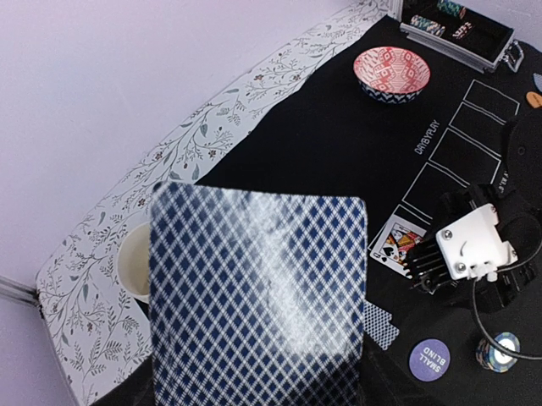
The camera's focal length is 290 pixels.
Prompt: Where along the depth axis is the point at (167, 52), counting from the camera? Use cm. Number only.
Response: 40.7

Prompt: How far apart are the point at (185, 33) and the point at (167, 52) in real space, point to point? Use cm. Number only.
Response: 4.2

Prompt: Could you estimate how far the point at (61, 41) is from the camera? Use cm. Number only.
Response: 28.2

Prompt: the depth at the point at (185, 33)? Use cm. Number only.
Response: 40.4

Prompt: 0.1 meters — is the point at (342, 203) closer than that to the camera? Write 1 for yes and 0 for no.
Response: 1

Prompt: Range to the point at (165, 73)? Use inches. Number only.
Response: 16.8

